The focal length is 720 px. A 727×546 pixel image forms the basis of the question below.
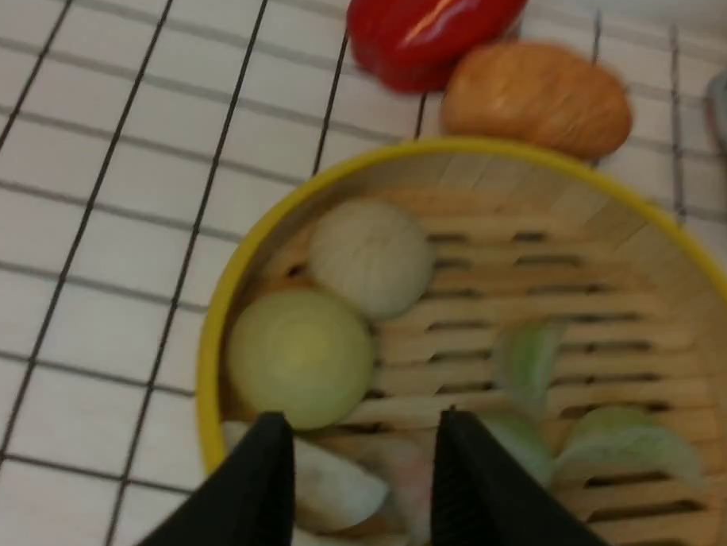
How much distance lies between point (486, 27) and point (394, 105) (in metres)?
0.06

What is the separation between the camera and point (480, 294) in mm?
323

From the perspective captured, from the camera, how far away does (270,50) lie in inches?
15.16

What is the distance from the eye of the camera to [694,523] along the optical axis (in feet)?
0.94

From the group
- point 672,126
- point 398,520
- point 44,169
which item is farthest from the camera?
point 672,126

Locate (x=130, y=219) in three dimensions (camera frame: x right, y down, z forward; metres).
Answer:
(-0.105, -0.024, 0.323)

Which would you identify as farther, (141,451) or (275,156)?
(275,156)

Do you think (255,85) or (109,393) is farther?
(255,85)

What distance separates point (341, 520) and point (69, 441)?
0.370ft

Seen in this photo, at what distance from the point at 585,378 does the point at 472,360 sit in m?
0.05

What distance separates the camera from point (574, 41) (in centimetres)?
43.2

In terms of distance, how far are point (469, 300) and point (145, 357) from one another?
14.1cm

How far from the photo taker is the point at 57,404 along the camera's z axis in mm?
282

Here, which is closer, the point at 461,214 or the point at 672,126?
the point at 461,214

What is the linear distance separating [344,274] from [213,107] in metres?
0.13

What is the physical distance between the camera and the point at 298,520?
244 millimetres

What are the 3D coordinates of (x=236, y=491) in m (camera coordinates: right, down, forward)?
(-0.016, 0.027, 0.088)

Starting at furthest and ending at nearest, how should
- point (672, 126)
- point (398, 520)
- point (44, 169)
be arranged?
point (672, 126), point (44, 169), point (398, 520)

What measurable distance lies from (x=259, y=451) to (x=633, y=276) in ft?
0.91

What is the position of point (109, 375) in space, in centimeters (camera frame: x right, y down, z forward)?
(-10.4, 4.2, 29.1)

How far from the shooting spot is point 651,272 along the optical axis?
330 mm

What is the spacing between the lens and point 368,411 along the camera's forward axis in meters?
0.28

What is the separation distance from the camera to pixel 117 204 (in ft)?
1.07
